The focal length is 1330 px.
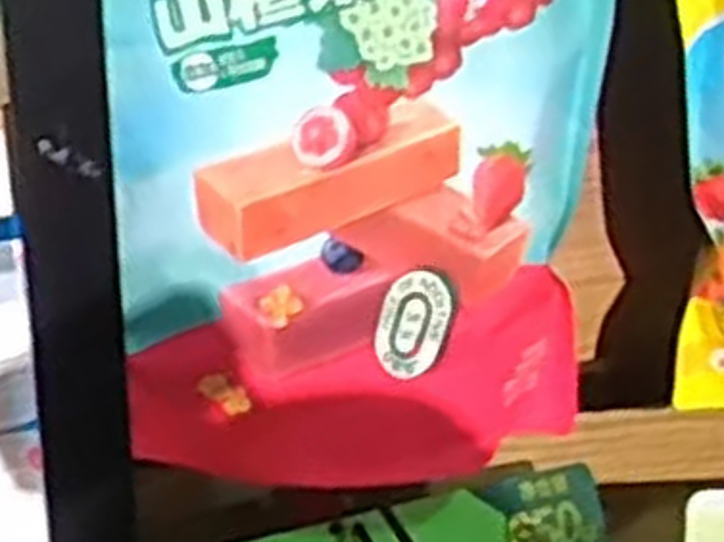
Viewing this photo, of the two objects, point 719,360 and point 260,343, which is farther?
point 719,360

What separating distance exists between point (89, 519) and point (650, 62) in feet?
1.284

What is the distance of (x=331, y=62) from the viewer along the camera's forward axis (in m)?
0.601

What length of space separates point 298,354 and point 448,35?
6.45 inches

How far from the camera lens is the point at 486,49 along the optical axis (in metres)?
0.605

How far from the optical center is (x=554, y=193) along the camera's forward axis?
649mm

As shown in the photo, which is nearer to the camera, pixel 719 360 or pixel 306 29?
pixel 306 29

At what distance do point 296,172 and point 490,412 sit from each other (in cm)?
15.6

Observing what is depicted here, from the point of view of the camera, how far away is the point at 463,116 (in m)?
0.610

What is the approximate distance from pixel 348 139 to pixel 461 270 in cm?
8.3

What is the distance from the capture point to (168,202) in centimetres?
62.0

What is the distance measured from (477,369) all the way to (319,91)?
15.6cm

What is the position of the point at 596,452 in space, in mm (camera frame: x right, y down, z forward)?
(156, 121, 920)

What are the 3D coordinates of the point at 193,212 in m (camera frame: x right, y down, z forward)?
(-0.079, -0.027, 0.616)

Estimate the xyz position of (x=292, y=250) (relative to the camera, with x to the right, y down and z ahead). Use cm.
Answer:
(-3.2, -0.9, 61.2)

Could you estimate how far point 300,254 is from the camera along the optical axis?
0.615 metres

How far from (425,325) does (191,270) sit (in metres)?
0.113

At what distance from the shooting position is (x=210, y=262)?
0.619 metres

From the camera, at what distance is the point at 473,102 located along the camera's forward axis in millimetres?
608

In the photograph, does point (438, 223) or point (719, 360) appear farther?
point (719, 360)

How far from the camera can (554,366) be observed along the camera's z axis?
2.228 ft
